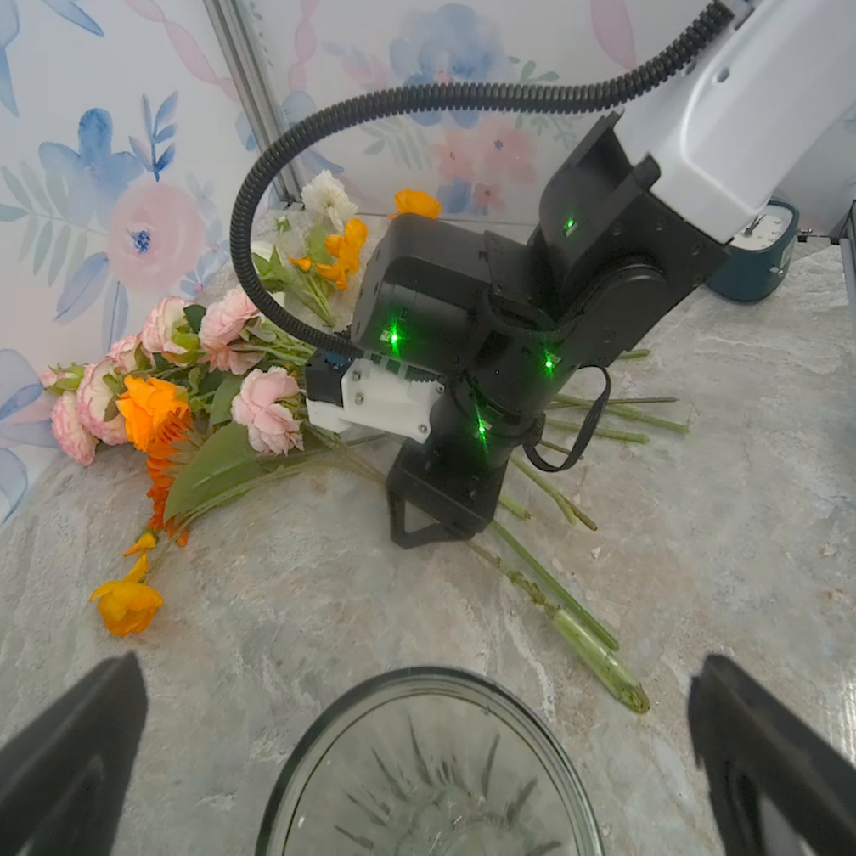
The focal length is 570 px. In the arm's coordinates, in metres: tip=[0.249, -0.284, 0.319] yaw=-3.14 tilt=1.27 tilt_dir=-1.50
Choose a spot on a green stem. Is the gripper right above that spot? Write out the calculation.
Green stem: at (611, 641)
Where the gripper would land: (495, 817)
Offset right in the picture ~ 0.068 m
Offset up in the picture ~ 0.111 m
Picture right, in the arm's axes = (cos(yaw), sin(yaw)) = (cos(-3.14), sin(-3.14)) = (-1.000, -0.002)
Picture up, in the arm's axes = (-sin(yaw), cos(yaw)) = (0.002, -1.000)
Move = offset right * picture right + offset up * picture up = 0.068 * (-1.000, -0.002) + 0.111 * (0.002, -1.000) = (-0.068, -0.111) m
New position = tip + move = (0.249, -0.284) + (-0.068, -0.111) = (0.181, -0.395) m
Length of the move = sqrt((-0.068)**2 + (-0.111)**2) = 0.130 m
Lined up (within 0.02 m)? 0.130 >= 0.02, so no
